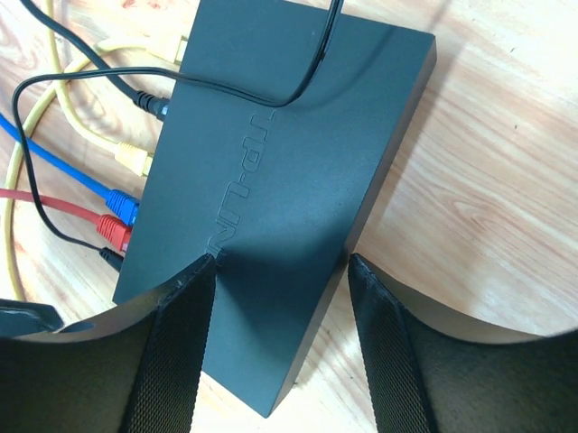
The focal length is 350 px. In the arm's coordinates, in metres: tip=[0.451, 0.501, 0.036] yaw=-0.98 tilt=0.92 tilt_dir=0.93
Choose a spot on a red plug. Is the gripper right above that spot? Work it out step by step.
Red plug: pixel (111, 227)
Spot straight below the gripper: (282, 262)
Error right in the image ≈ -0.102 m
Error up in the image ≈ 0.013 m
Image right, in the arm's axes = (cos(yaw), sin(yaw)) = (cos(-0.98), sin(-0.98)) = (0.557, -0.830)
Image up, in the arm's axes = (-sin(yaw), cos(yaw)) = (0.830, 0.557)
Move = error right * image right + error up * image up = -0.102 * (0.557, -0.830) + 0.013 * (0.830, 0.557) = (-0.046, 0.092) m
Target = tip + move = (0.451, 0.501) + (-0.046, 0.092) = (0.405, 0.593) m
Distance to move = sqrt((-0.046)^2 + 0.092^2) = 0.103 m
Lined up (within 0.02 m)? 0.103 >= 0.02, so no
